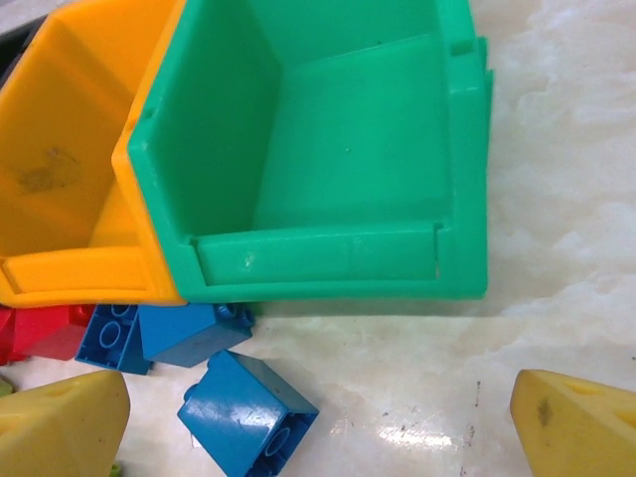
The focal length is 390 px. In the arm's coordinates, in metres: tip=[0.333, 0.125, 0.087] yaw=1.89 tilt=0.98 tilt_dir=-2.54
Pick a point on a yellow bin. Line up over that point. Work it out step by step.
Yellow bin: at (78, 240)
Where the gripper would land: (391, 410)
Error right in the picture ≈ -0.183 m
Error up in the picture ≈ 0.100 m
Picture right, in the arm's axes = (cos(yaw), sin(yaw)) = (cos(1.89), sin(1.89)) = (-0.314, 0.949)
Picture up, in the arm's axes = (-sin(yaw), cos(yaw)) = (-0.949, -0.314)
Move = error right × picture right + error up × picture up = -0.183 × (-0.314, 0.949) + 0.100 × (-0.949, -0.314) = (-0.037, -0.205) m
New position = tip + move = (0.333, 0.125) + (-0.037, -0.205) = (0.296, -0.080) m
Distance to move = √((-0.037)² + (-0.205)²) = 0.208 m
Lined up before moving (within 0.02 m)? 0.208 ≥ 0.02, so no
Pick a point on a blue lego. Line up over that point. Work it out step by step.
Blue lego: at (248, 417)
Where the gripper would land: (391, 410)
Error right in the picture ≈ -0.045 m
Error up in the picture ≈ -0.003 m
Picture right, in the arm's axes = (cos(yaw), sin(yaw)) = (cos(1.89), sin(1.89)) = (-0.314, 0.949)
Picture up, in the arm's axes = (-sin(yaw), cos(yaw)) = (-0.949, -0.314)
Move = error right × picture right + error up × picture up = -0.045 × (-0.314, 0.949) + (-0.003) × (-0.949, -0.314) = (0.017, -0.042) m
New position = tip + move = (0.333, 0.125) + (0.017, -0.042) = (0.350, 0.083) m
Distance to move = √(0.017² + (-0.042)²) = 0.045 m
Lined up before moving (within 0.02 m)? 0.045 ≥ 0.02, so no
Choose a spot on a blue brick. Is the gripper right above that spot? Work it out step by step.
Blue brick: at (180, 335)
Where the gripper would land: (391, 410)
Error right in the picture ≈ -0.083 m
Error up in the picture ≈ 0.030 m
Picture right, in the arm's axes = (cos(yaw), sin(yaw)) = (cos(1.89), sin(1.89)) = (-0.314, 0.949)
Picture up, in the arm's axes = (-sin(yaw), cos(yaw)) = (-0.949, -0.314)
Move = error right × picture right + error up × picture up = -0.083 × (-0.314, 0.949) + 0.030 × (-0.949, -0.314) = (-0.002, -0.088) m
New position = tip + move = (0.333, 0.125) + (-0.002, -0.088) = (0.331, 0.037) m
Distance to move = √((-0.002)² + (-0.088)²) = 0.088 m
Lined up (within 0.02 m)? 0.088 ≥ 0.02, so no
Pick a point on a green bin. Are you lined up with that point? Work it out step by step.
Green bin: at (308, 148)
Where the gripper would land: (391, 410)
Error right in the picture ≈ -0.033 m
Error up in the picture ≈ 0.136 m
Picture right, in the arm's axes = (cos(yaw), sin(yaw)) = (cos(1.89), sin(1.89)) = (-0.314, 0.949)
Picture up, in the arm's axes = (-sin(yaw), cos(yaw)) = (-0.949, -0.314)
Move = error right × picture right + error up × picture up = -0.033 × (-0.314, 0.949) + 0.136 × (-0.949, -0.314) = (-0.119, -0.074) m
New position = tip + move = (0.333, 0.125) + (-0.119, -0.074) = (0.214, 0.051) m
Distance to move = √((-0.119)² + (-0.074)²) = 0.140 m
Lined up (within 0.02 m)? 0.140 ≥ 0.02, so no
